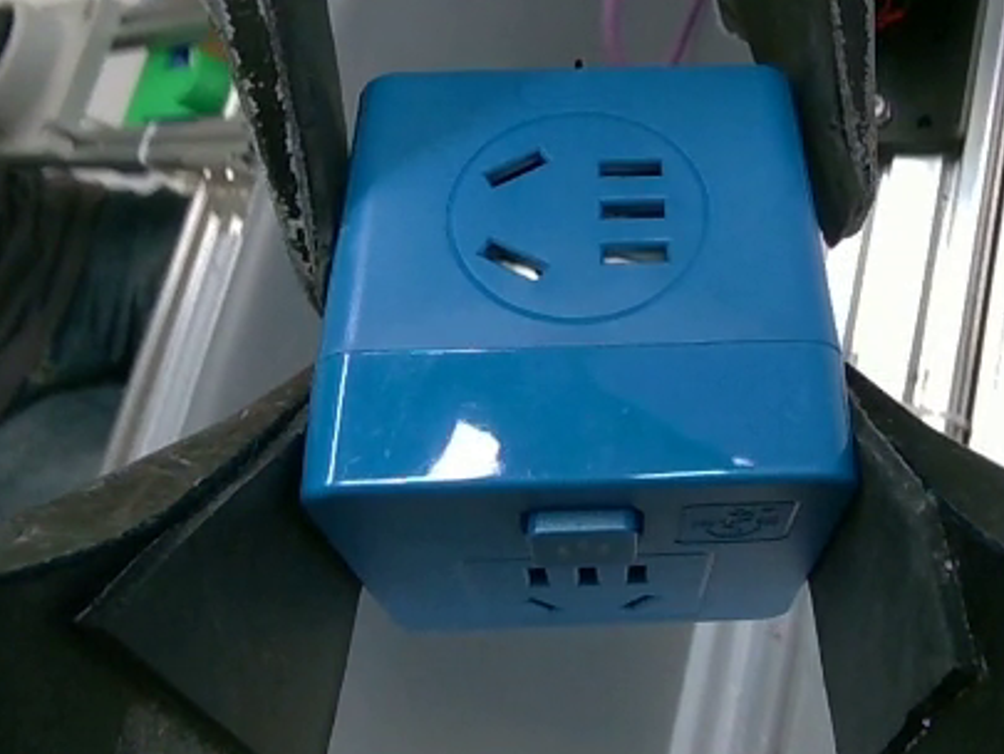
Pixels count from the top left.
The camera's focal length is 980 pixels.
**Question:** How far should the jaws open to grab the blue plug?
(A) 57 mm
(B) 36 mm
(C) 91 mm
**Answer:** (A) 57 mm

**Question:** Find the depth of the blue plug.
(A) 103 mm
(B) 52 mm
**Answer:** (A) 103 mm

